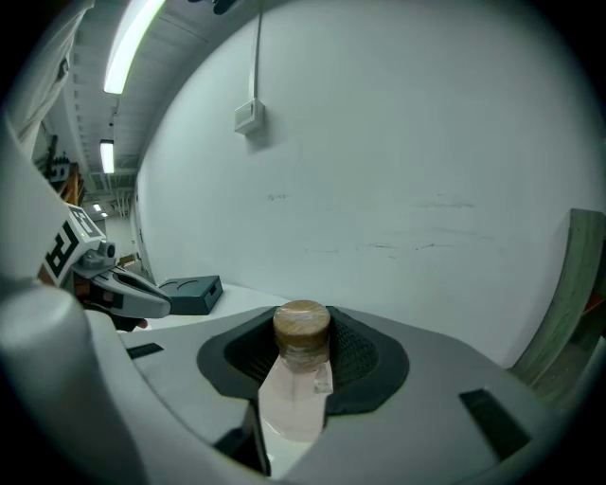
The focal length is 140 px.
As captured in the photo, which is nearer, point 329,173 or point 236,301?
point 329,173

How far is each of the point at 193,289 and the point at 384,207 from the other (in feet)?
1.922

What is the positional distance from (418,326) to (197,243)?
95.0 centimetres

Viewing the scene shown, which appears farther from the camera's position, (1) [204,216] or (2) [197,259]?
(2) [197,259]

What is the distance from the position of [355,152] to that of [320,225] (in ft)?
0.613

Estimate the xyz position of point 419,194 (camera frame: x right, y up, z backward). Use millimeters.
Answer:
(237, 92, -239)

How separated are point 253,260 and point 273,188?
9.74 inches

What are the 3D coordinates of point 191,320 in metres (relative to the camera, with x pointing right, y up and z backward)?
(-0.334, -0.242, -0.328)

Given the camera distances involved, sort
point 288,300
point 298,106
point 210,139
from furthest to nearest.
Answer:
point 210,139 → point 288,300 → point 298,106

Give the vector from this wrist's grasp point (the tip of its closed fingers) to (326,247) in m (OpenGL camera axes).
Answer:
(0.062, 0.033, -0.244)

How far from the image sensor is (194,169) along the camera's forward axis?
56.1 centimetres

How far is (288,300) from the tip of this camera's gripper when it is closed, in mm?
354

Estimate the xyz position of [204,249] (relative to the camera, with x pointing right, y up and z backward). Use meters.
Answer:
(-0.483, -0.049, -0.619)

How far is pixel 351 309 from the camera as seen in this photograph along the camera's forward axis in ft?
1.141

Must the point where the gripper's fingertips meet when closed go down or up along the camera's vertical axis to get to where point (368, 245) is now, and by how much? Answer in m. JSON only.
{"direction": "up", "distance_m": 0.039}

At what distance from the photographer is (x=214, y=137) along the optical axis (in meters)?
0.463

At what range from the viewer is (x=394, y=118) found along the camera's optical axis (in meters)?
0.224

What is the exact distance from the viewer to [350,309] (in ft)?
1.144

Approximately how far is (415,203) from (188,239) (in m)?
0.998

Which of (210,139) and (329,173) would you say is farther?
(210,139)

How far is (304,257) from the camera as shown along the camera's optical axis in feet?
1.254

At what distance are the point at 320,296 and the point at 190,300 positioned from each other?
388 millimetres

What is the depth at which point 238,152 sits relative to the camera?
0.417m

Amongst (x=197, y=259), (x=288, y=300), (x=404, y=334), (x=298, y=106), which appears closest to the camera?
(x=404, y=334)

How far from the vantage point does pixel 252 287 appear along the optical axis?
50.4 centimetres

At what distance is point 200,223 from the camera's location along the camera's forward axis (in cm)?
60.0

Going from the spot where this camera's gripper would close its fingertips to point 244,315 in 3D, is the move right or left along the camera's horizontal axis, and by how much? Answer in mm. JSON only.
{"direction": "left", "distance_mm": 154}
